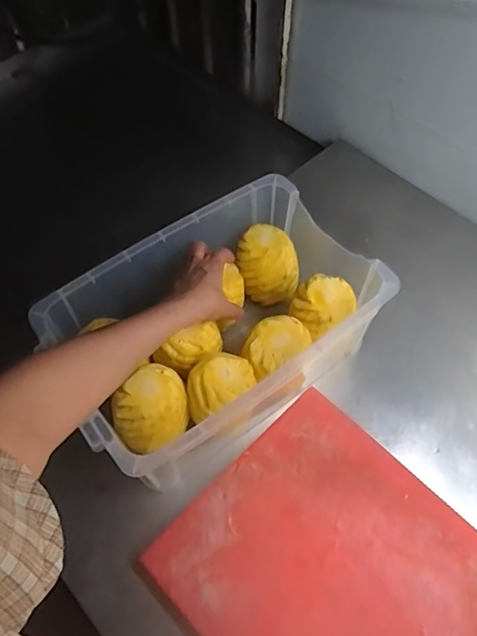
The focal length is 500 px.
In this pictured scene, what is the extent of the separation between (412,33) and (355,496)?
2.212 ft

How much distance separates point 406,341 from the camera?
71.9cm

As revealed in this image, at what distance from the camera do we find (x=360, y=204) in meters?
0.847

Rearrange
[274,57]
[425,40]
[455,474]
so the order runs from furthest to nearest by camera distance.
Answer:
1. [274,57]
2. [425,40]
3. [455,474]

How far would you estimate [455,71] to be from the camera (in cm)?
75.1

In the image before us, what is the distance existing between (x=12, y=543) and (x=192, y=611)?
378 mm

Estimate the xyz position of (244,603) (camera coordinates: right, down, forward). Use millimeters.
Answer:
(7, 309, 543)

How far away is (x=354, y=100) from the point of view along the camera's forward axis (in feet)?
2.954

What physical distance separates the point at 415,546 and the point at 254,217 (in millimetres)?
452

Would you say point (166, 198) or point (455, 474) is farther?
point (166, 198)

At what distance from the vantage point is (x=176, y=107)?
1202 millimetres

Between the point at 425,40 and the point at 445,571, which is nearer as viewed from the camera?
the point at 445,571

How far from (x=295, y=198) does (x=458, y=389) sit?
34.0 centimetres

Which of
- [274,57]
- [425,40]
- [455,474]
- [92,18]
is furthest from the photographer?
[92,18]

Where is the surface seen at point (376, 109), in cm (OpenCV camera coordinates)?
(24.3, -36.7, 88.1)

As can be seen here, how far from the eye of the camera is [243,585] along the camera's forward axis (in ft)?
1.811

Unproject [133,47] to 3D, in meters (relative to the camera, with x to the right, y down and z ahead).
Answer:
(-0.245, -0.632, 1.172)

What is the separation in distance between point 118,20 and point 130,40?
1.81 inches

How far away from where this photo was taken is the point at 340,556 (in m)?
0.564

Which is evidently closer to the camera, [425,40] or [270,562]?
[270,562]

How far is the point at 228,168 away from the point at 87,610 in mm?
1009

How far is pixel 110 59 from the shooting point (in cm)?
118.7

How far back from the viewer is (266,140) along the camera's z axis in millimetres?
1223
